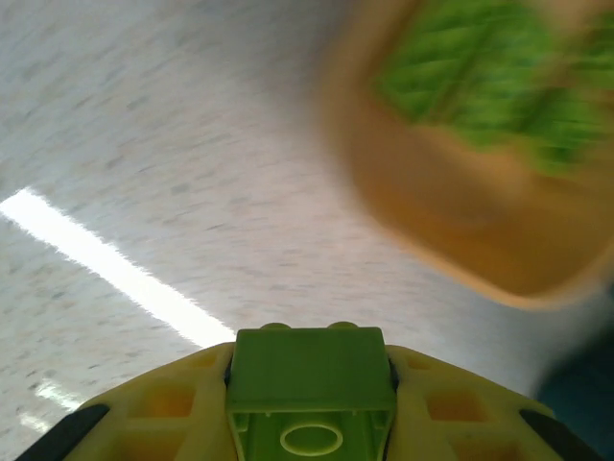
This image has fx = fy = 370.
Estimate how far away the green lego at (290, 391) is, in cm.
6.7
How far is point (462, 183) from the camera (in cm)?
20.5
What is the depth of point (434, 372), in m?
0.075
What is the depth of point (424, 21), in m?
0.155
